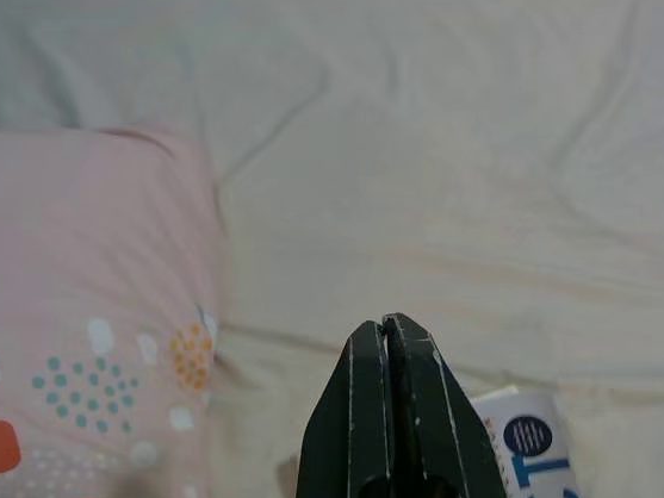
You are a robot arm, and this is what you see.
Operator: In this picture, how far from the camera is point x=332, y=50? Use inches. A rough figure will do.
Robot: 26 inches
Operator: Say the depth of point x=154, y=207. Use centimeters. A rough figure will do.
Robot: 43 centimeters
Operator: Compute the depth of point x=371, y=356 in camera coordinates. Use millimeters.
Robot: 90 millimeters
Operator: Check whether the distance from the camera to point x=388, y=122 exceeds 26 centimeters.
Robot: yes
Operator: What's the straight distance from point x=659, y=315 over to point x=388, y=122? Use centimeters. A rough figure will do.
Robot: 37 centimeters
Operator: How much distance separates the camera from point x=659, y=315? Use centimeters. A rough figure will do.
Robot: 48 centimeters
